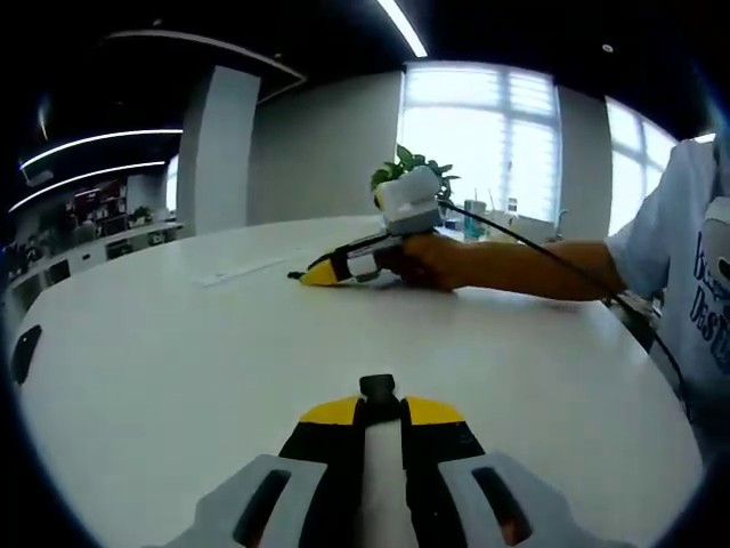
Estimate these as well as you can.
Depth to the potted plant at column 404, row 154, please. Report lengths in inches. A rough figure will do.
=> About 37 inches
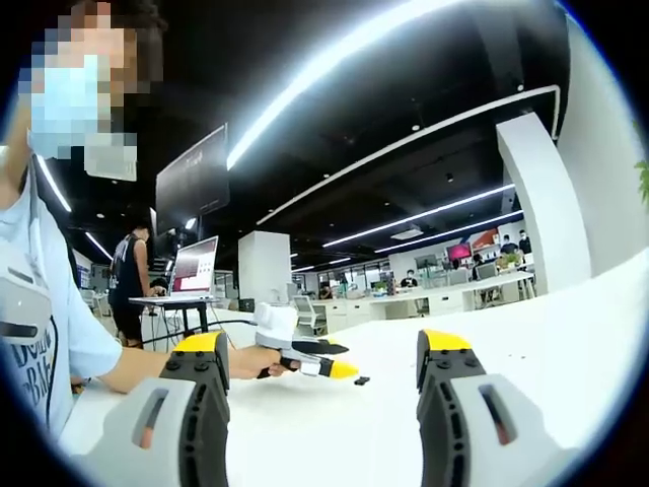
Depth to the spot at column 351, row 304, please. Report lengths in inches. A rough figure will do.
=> About 115 inches
